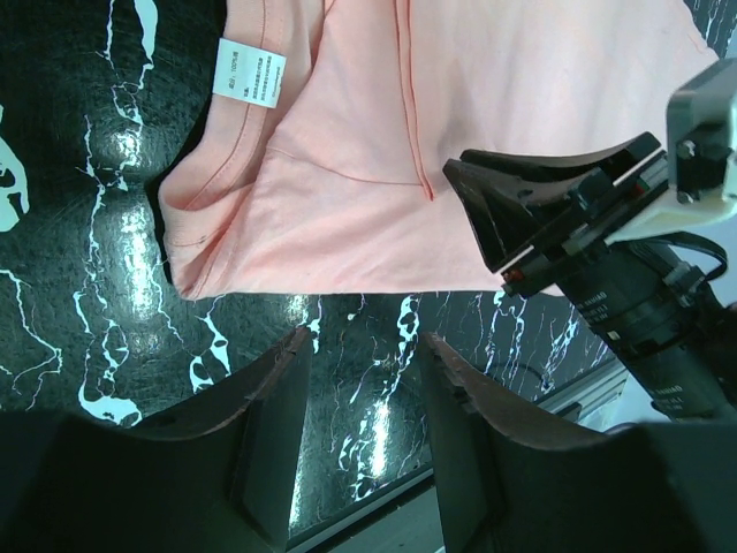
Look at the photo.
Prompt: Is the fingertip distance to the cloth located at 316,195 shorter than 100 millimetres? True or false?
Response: false

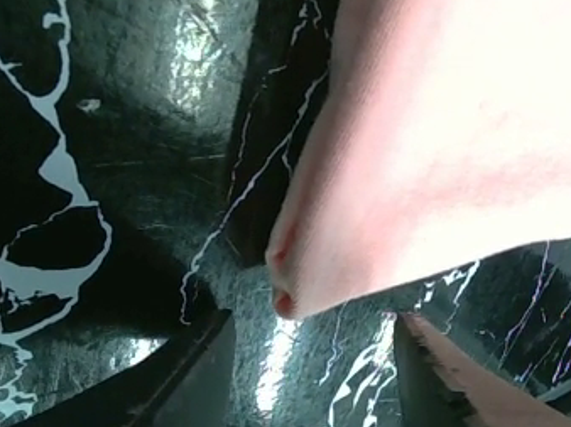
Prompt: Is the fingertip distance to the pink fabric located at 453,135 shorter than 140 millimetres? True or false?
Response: true

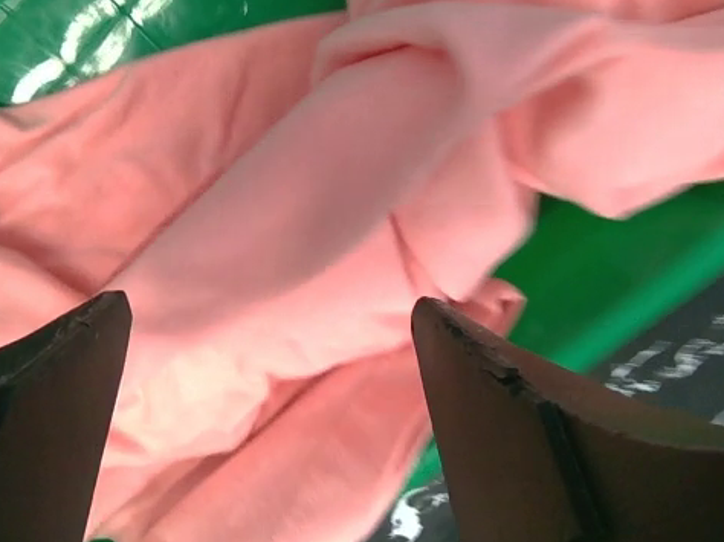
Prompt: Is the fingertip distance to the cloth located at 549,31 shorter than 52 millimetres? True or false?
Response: false

